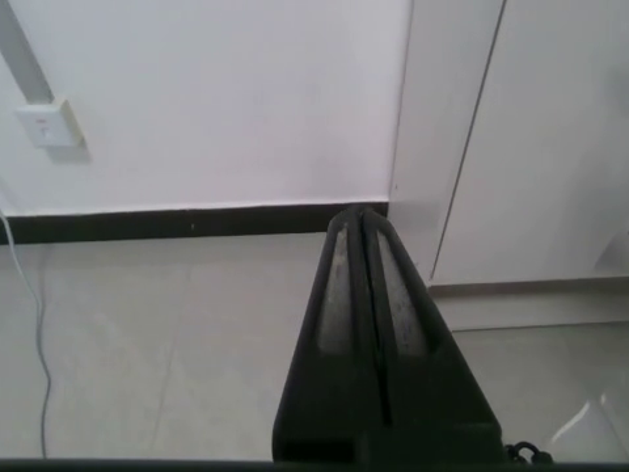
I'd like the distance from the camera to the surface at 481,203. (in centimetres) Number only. 45.6
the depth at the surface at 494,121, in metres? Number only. 0.386
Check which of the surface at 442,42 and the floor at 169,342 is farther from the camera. floor at 169,342
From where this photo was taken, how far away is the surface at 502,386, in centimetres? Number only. 59.7
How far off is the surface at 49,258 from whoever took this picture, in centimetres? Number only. 74.8
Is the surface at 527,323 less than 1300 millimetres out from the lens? Yes
